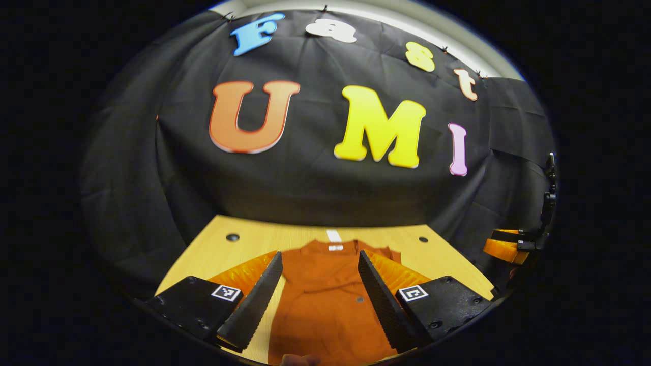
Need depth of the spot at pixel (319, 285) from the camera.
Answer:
31.1 centimeters
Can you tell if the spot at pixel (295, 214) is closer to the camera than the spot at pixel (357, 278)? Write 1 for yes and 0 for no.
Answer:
0
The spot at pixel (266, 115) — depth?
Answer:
43.5 centimeters
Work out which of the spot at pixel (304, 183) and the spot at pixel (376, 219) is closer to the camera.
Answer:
the spot at pixel (304, 183)
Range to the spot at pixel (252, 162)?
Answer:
47.4 centimeters
